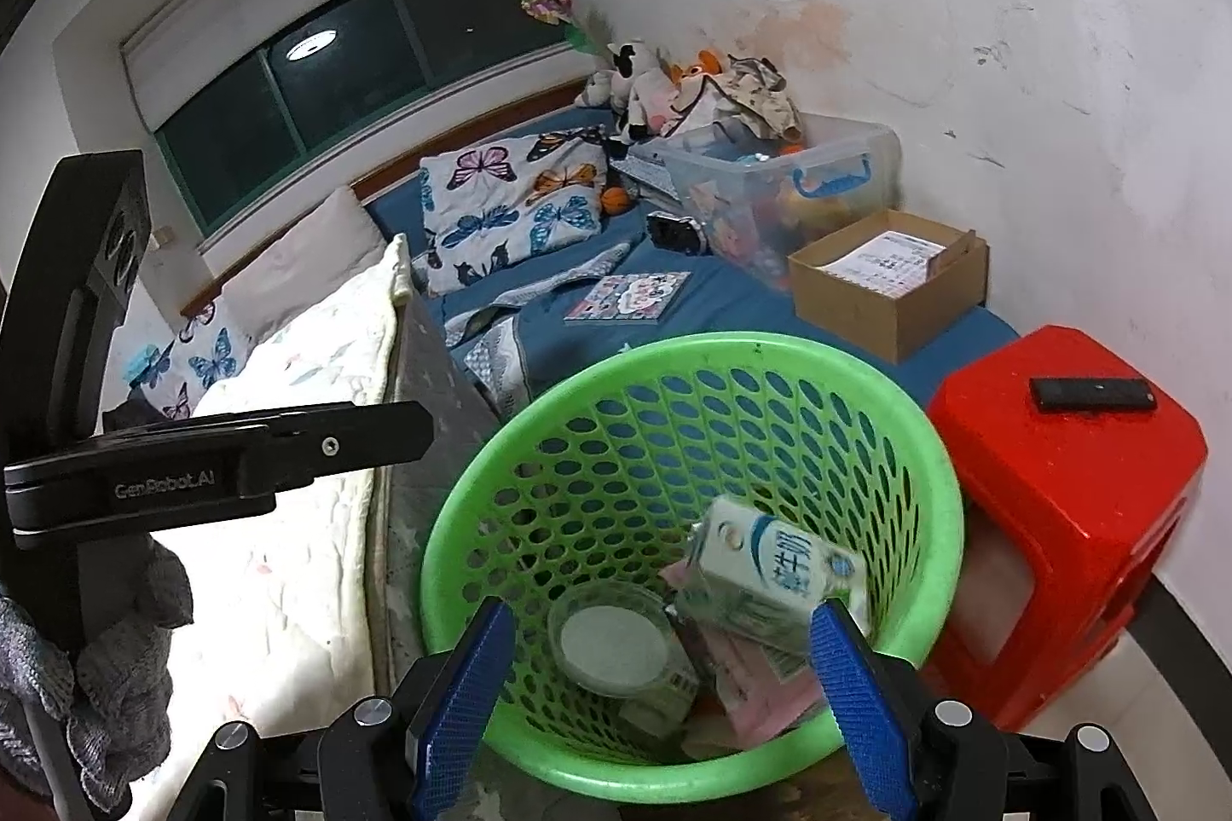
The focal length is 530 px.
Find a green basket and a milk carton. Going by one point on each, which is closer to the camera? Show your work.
Green basket: pixel (598, 480), depth: about 37.0 cm
Milk carton: pixel (759, 576), depth: about 28.2 cm
Depths: 28.2 < 37.0
Answer: milk carton
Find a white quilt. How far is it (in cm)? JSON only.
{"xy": [271, 650], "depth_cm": 20.2}
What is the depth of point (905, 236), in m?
0.77
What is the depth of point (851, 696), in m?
0.09
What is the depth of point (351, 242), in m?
1.31
